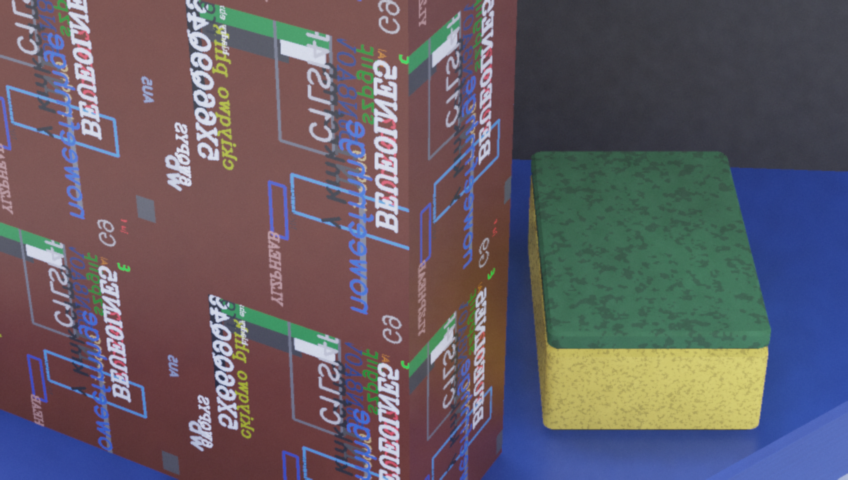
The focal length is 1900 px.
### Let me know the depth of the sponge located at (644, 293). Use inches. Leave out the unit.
21

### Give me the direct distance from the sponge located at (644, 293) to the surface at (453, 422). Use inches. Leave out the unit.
3

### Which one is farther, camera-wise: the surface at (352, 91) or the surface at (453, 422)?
surface at (453, 422)

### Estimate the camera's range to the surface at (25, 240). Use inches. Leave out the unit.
19

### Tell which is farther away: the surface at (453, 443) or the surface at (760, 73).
surface at (760, 73)

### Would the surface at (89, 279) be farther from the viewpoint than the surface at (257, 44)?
Yes.

